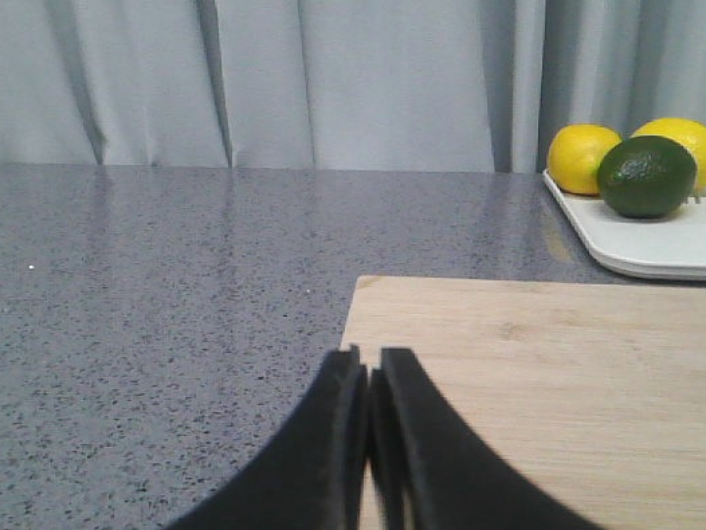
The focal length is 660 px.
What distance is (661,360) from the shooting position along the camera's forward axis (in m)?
0.295

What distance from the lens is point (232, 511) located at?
70 millimetres

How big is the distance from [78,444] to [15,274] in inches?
8.20

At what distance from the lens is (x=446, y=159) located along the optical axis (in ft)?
2.259

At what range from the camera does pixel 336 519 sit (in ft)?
0.226

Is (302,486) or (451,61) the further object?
(451,61)

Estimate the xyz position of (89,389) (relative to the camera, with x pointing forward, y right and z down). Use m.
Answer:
(0.305, -0.119, 0.056)

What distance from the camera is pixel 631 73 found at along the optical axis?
0.691m

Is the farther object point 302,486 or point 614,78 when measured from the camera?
point 614,78

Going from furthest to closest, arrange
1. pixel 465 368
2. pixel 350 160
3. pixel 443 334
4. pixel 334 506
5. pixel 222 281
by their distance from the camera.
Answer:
pixel 350 160 > pixel 222 281 > pixel 443 334 > pixel 465 368 > pixel 334 506

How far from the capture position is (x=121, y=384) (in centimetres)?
30.8

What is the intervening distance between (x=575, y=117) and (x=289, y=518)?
68.3cm

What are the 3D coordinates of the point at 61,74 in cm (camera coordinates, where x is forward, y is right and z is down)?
(67.5, -29.7, -19.4)

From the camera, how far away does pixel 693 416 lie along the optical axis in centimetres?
25.7

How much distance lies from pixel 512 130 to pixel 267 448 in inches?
25.61

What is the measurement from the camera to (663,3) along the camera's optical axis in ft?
2.154

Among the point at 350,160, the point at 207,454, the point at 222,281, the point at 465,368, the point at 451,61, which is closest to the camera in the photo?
the point at 207,454

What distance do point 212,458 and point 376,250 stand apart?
9.46 inches

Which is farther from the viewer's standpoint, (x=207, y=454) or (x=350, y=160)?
(x=350, y=160)

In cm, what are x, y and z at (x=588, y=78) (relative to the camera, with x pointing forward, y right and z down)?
(66.2, 24.0, -19.0)

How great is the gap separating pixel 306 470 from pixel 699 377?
0.256 metres

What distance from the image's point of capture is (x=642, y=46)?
0.681 m

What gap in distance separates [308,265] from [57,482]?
0.226m
